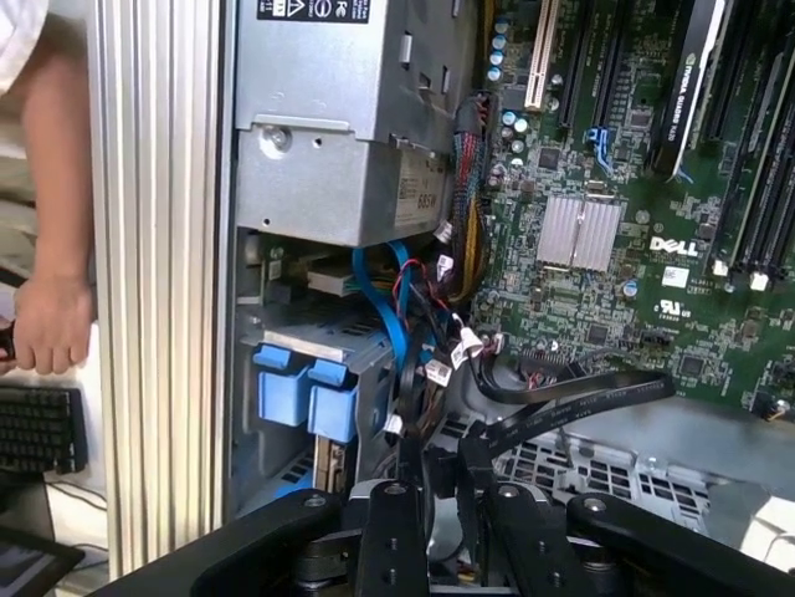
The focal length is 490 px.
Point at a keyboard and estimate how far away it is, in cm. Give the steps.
Position in the image: (42, 429)
Opposite edges: (43, 387), (43, 472)
Size in pixels = 472 − 387 = 85 px
True size ≈ 12.5 cm
Depth = focal length × true size / size in pixels = 490 × 12.5 / 85 = 72.1 cm
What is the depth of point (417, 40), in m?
0.213
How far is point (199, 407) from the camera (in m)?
0.479
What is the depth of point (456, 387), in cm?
37.5
